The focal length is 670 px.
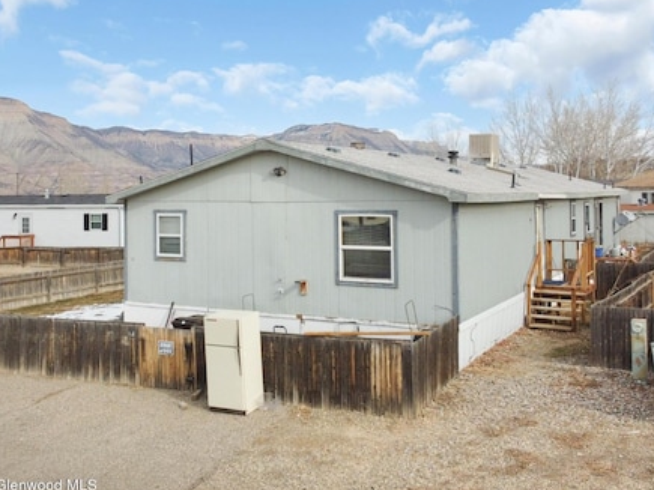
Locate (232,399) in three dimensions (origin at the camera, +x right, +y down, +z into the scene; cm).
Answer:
(-143, 232, 1008)

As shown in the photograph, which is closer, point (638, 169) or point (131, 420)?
point (131, 420)

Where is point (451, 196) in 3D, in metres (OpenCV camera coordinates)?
(2.22, -0.88, 12.10)

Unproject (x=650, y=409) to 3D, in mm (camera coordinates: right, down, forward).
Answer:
(4738, 2416, 10089)

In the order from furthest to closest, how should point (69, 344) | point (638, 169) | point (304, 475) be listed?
point (638, 169) → point (69, 344) → point (304, 475)

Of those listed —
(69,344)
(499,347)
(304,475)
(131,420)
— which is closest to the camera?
(304,475)

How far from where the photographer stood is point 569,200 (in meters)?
21.6

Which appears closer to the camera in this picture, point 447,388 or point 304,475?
point 304,475

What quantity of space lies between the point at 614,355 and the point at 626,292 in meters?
2.76

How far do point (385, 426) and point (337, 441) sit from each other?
2.85ft

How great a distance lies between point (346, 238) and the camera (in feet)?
43.9

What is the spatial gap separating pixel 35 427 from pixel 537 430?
718 centimetres

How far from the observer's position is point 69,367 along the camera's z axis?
12131 millimetres

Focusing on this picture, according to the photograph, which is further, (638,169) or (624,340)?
(638,169)

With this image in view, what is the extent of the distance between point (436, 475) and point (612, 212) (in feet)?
78.4

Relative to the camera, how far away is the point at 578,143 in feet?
206

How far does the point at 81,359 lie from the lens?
12039 millimetres

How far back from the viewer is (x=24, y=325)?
12589 mm

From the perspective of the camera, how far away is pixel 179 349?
11.3 m

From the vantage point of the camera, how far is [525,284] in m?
17.1

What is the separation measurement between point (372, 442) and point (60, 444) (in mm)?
4235

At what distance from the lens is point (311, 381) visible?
10370 mm

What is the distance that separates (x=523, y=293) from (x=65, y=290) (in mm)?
15962
